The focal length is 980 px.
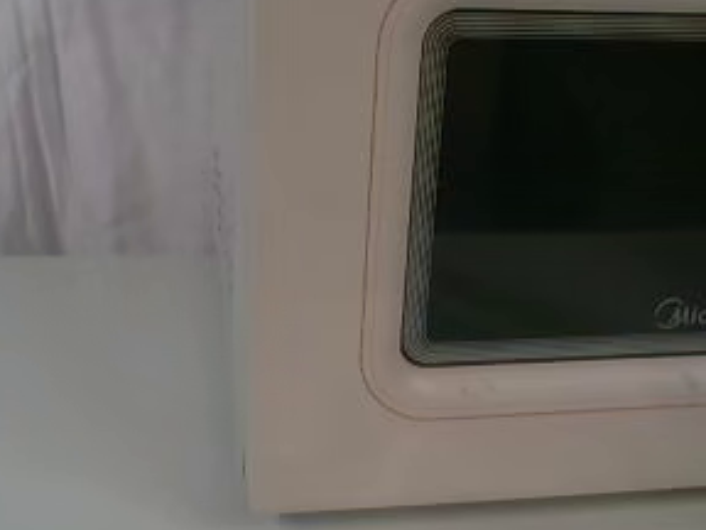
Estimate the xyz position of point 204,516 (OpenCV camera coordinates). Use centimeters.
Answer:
(-5.8, 9.9, 38.1)

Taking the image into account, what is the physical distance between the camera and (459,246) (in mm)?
331

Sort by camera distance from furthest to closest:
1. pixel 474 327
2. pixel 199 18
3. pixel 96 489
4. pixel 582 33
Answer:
pixel 199 18 → pixel 96 489 → pixel 474 327 → pixel 582 33

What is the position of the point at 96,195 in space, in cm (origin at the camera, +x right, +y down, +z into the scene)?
(-17.9, -4.9, 67.5)

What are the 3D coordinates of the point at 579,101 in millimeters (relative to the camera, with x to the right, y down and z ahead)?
(74, -53, 318)

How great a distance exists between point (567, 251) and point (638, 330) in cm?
4.7

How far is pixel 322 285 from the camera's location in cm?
32.1

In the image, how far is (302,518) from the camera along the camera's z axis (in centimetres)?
38.0

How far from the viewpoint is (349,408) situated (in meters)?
0.344

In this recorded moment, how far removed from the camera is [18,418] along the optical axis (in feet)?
1.446

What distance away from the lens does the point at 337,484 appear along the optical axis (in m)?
0.358

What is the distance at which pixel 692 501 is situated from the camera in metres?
0.398

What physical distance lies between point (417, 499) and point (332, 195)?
13.0 centimetres

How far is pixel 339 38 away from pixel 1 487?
0.236m

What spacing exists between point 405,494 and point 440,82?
0.156 metres

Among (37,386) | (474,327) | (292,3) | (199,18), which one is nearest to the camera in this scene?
(292,3)

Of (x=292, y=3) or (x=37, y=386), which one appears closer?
(x=292, y=3)

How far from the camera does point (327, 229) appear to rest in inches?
12.29

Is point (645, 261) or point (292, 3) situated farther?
point (645, 261)

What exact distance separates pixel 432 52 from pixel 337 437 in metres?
0.140

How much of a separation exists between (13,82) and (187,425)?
317 millimetres

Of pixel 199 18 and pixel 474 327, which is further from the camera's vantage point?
pixel 199 18

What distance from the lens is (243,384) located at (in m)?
0.342
